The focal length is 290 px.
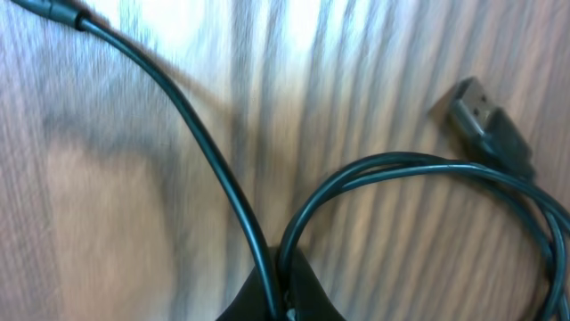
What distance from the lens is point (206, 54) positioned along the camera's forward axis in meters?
0.09

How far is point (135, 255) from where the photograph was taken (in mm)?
104

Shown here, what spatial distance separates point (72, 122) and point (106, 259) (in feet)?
0.16

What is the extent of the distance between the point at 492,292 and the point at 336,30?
0.365 ft

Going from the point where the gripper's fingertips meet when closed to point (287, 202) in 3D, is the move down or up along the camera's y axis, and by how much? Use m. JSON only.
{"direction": "up", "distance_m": 0.019}

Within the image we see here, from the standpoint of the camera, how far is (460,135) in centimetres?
9.7

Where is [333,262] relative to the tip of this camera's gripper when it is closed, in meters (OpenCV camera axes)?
(0.018, 0.003, 0.010)

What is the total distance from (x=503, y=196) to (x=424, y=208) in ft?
0.09

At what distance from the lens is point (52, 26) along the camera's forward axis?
8.8 centimetres

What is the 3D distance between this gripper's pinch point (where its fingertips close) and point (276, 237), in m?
0.01

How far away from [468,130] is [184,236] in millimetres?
101

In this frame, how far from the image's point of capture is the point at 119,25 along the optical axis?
8.8cm

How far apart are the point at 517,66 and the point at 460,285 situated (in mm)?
79

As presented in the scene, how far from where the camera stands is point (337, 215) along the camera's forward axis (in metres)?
0.10

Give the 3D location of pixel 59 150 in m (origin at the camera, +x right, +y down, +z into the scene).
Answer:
(-0.076, -0.004, 0.096)

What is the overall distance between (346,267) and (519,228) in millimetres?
65

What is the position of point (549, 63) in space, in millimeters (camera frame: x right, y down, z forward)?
(85, -31, 92)

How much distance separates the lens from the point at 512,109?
9.5 cm

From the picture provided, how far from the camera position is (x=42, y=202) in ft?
0.33

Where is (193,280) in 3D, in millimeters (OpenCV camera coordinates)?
(-34, 44, 106)

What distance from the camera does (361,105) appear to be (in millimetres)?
94

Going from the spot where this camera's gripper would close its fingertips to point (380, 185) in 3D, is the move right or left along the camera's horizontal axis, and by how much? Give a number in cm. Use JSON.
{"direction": "right", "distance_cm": 3.4}
